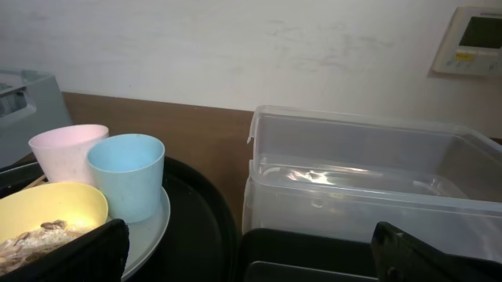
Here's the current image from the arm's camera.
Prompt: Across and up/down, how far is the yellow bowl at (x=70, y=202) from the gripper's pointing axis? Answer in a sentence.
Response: To center the yellow bowl at (x=70, y=202) on the tool axis, the gripper moves 19.2 cm left and 10.2 cm down.

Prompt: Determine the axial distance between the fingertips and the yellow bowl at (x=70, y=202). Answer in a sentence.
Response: Moving straight along its axis, the tool tip reaches the level of the yellow bowl at (x=70, y=202) after 14.6 cm.

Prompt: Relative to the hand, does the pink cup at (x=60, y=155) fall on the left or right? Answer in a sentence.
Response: Relative to the end effector, the pink cup at (x=60, y=155) falls on the left.

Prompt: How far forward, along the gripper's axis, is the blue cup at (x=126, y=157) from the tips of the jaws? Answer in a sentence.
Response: The gripper's remaining advance to be level with the blue cup at (x=126, y=157) is 18.8 cm.

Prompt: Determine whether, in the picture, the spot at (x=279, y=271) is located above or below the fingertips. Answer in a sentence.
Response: The spot at (x=279, y=271) appears below the fingertips in the picture.

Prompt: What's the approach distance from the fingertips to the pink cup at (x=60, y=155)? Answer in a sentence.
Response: To be level with the pink cup at (x=60, y=155), the gripper must still advance 15.6 cm.

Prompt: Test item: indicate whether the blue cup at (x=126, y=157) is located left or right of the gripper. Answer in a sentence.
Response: Relative to the gripper, the blue cup at (x=126, y=157) is on the left.

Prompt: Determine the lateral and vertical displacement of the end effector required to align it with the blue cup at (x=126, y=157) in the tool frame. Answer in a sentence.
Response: To line the gripper up with the blue cup at (x=126, y=157) in its own frame, it should move 14.4 cm left and 6.9 cm down.

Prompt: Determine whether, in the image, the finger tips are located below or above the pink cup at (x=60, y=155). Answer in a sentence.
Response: The finger tips appear below the pink cup at (x=60, y=155) in the image.

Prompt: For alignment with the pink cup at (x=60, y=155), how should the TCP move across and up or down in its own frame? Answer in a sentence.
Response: The sideways and vertical offset from the gripper's axis to the pink cup at (x=60, y=155) is 19.5 cm left and 5.1 cm down.

